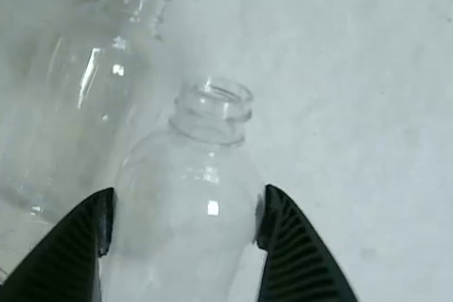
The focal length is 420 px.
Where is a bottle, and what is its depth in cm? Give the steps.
Location: (81, 92)
Opposite edges: (19, 100), (115, 141)
Apparent size = sqrt((115 - 19)^2 + (141 - 100)^2) = 104 px
Actual size ≈ 4.0 cm
Distance = focal length * actual size / apparent size = 420 * 4.0 / 104 = 16.2 cm
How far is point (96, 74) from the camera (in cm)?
16.3
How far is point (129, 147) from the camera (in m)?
0.175
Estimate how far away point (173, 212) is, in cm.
16.3
